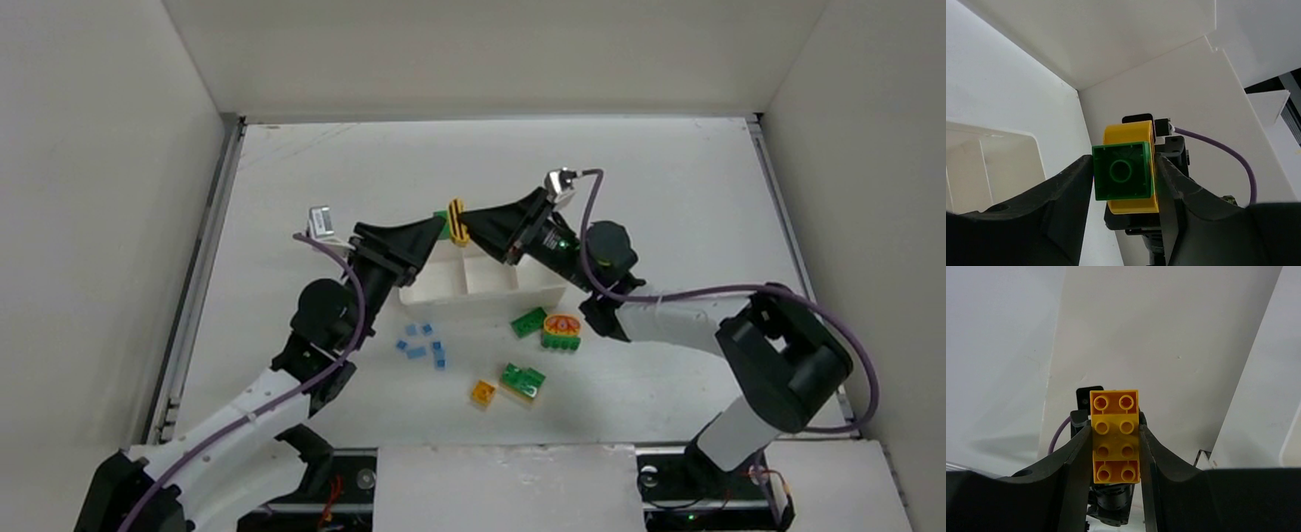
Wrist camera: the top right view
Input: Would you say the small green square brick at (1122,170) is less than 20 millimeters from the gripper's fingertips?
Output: yes
